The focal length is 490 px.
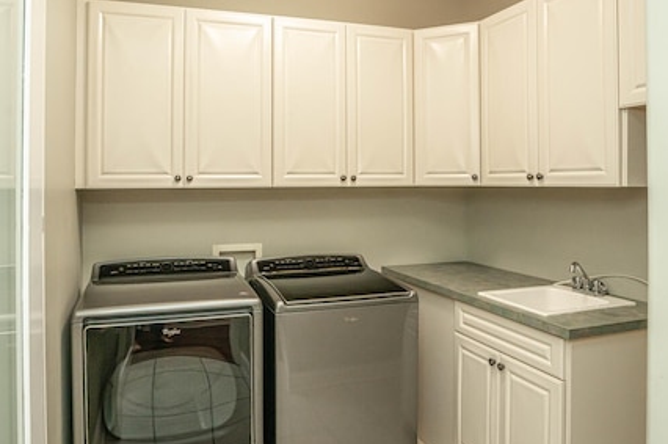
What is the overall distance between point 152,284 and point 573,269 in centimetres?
203

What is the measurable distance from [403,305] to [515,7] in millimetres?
1577

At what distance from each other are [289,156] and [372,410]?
1.32 metres

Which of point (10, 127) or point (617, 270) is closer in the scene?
point (10, 127)

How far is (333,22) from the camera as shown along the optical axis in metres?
2.62

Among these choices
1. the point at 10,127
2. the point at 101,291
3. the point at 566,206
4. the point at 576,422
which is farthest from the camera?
the point at 566,206

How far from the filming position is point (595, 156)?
6.56 ft

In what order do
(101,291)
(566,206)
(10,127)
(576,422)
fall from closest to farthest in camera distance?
(10,127) < (576,422) < (101,291) < (566,206)

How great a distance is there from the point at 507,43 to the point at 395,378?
176 centimetres

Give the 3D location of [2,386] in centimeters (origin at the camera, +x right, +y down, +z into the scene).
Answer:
(-33, 16, 49)

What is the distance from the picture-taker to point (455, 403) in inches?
96.3

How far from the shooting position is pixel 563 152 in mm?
2155

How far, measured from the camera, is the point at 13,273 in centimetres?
53

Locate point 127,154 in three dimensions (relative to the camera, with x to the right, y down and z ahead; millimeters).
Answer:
(-984, -324, 2317)

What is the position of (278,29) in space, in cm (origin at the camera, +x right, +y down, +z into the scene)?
(-29, -101, 252)

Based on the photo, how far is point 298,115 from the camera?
8.45 feet

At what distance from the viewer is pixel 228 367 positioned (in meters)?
2.05

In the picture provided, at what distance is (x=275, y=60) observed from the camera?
8.28ft

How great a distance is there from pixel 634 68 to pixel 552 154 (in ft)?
1.67

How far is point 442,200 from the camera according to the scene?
3256mm

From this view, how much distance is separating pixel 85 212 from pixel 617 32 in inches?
102
